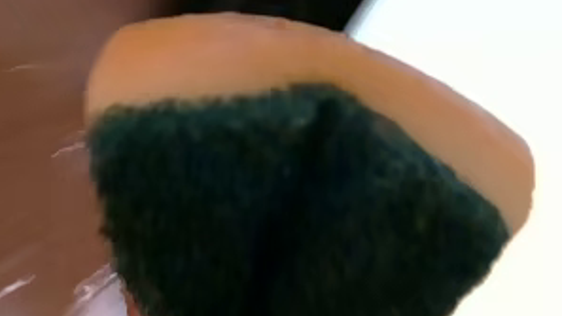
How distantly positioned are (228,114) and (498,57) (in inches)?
6.56

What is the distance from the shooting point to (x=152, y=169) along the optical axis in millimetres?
69

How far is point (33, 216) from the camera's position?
0.696 ft

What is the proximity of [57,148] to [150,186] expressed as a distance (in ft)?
0.497

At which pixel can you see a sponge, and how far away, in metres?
(288, 233), 0.071 metres

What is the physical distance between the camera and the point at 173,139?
6.9cm

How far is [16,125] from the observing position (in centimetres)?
20.4

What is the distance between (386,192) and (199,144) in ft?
0.072

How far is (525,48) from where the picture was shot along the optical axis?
213 millimetres

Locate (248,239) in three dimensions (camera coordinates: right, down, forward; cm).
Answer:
(-0.4, 0.9, 6.9)

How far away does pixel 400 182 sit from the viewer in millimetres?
71

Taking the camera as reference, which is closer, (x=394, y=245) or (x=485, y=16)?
(x=394, y=245)

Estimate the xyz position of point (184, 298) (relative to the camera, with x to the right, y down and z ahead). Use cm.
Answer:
(-1.1, 1.5, 6.8)

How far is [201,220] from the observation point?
68 mm

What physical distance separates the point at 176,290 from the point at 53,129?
6.07 inches

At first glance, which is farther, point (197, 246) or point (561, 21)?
point (561, 21)

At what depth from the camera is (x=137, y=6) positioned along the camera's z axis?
0.198 meters
